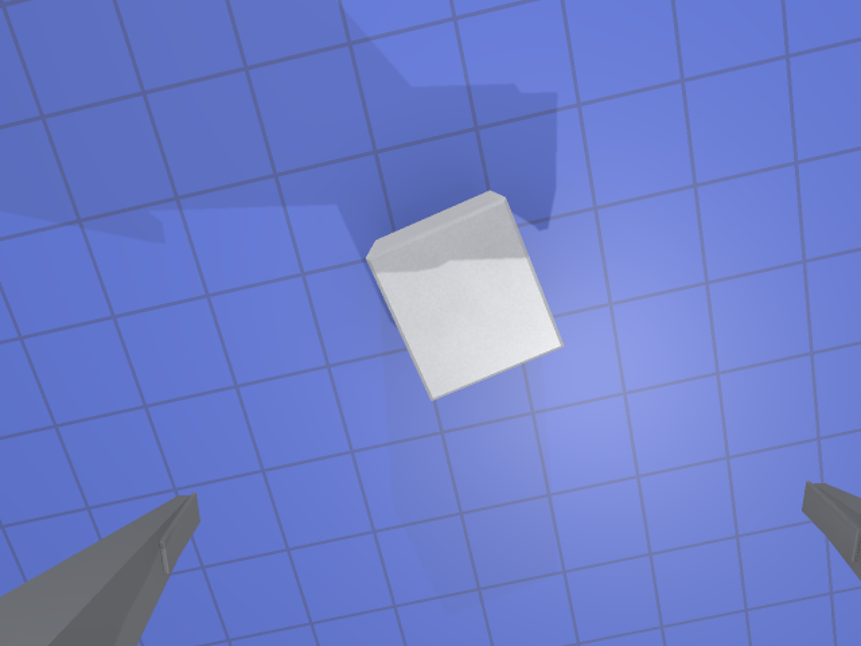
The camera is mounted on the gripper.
up or down in the cam view to aim at the block

up

What's the horizontal offset of the block from the tool tip in this view? (Unit: m) Count right as positive.

-0.004

Say the move that gets the fingers lined up with the point at (334,158). (Unit: m) Count right and up as positive.

(-0.043, +0.055)

Give the horizontal offset in the image from the fingertips to the point at (441,417). (Unit: m) Positive means right.

-0.009

Check the distance from my fingertips to the point at (614,307). (Unit: m)

0.117

